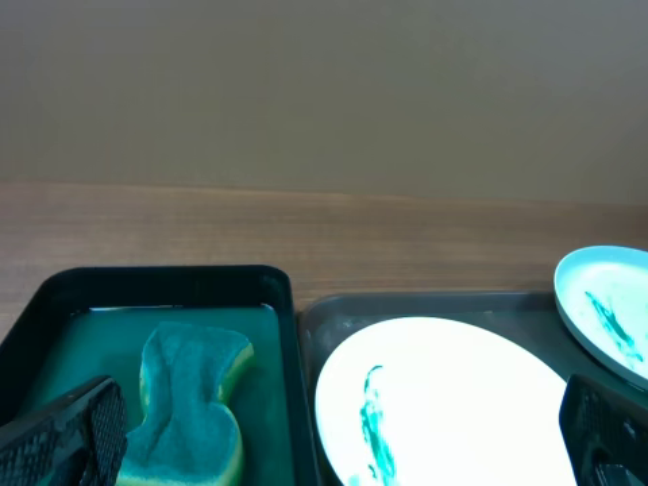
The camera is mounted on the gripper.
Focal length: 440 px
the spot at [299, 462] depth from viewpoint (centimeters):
25.7
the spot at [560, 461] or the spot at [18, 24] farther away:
spot at [18, 24]
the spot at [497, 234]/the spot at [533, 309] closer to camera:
spot at [533, 309]
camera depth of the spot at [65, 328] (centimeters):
34.4
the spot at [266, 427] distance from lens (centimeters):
28.4
